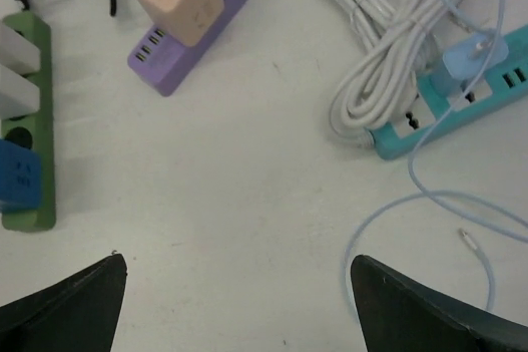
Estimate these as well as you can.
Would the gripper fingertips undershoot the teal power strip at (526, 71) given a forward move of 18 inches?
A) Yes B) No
B) No
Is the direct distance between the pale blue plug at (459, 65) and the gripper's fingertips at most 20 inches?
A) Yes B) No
A) Yes
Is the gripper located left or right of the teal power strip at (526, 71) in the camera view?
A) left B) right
A) left
